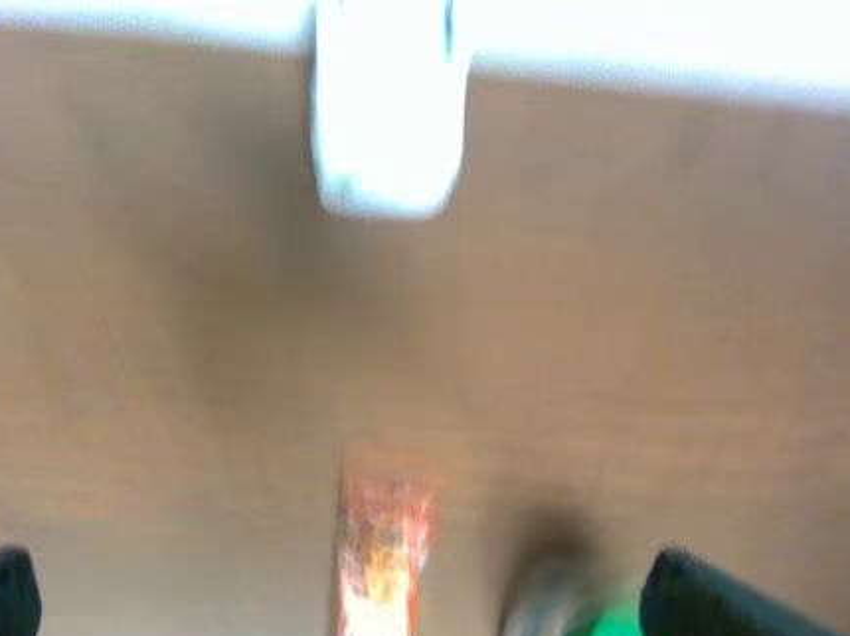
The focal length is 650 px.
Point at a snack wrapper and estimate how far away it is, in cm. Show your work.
Pixel: (384, 504)
Endpoints: (337, 584), (417, 592)
Apparent size = √((417 - 337)² + (592 - 584)²) = 80 px
True size ≈ 4.3 cm
Depth = focal length · true size / apparent size = 650 · 4.3 / 80 = 34.9 cm
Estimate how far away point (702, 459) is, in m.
0.417
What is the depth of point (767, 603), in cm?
7.3
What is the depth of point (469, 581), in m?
0.363
